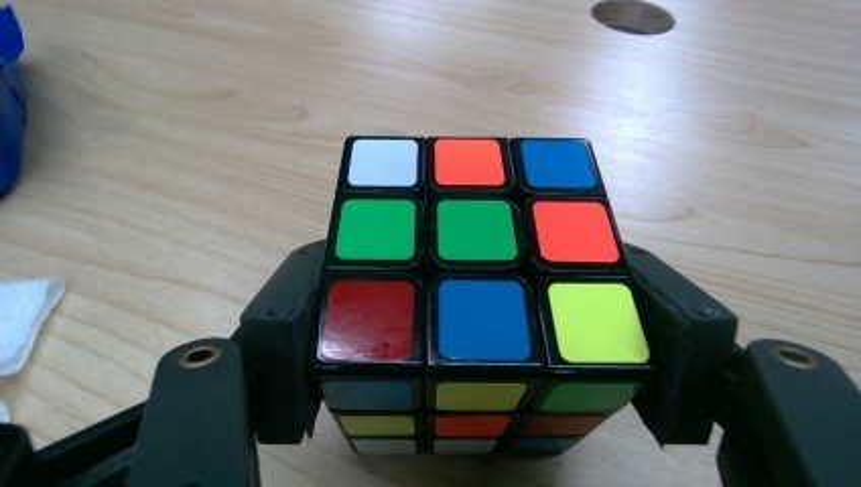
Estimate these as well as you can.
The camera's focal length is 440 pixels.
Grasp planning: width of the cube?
50mm

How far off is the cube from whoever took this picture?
75mm

